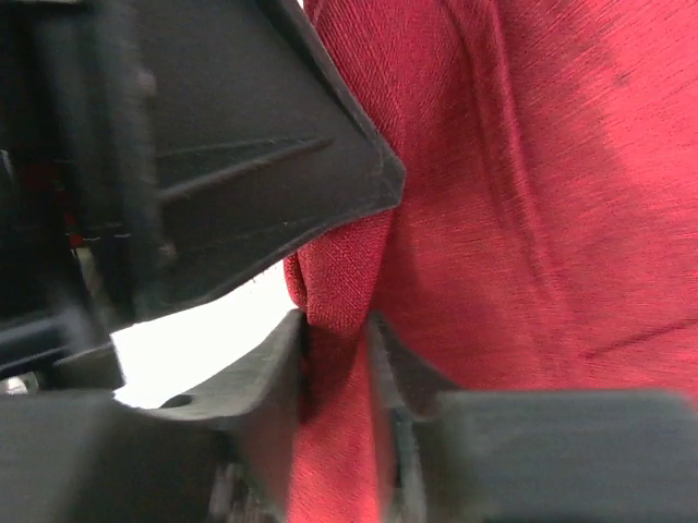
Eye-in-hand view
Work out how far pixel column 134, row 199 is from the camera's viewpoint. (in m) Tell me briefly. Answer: The z-distance from the camera to pixel column 134, row 199 is 0.063m.
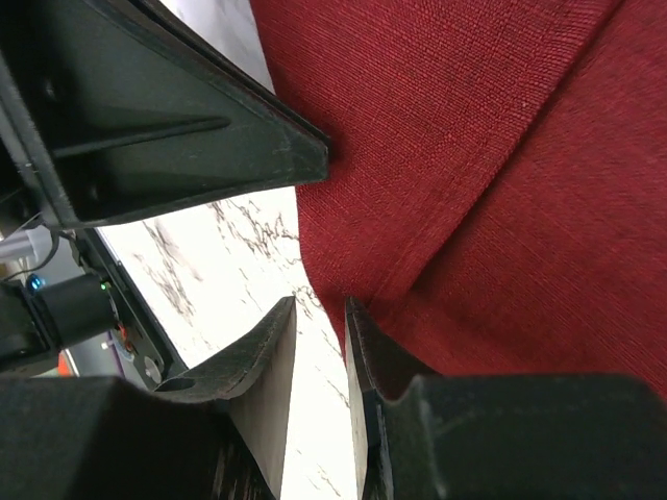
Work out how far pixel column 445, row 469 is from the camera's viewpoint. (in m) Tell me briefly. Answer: The z-distance from the camera to pixel column 445, row 469 is 0.032m.
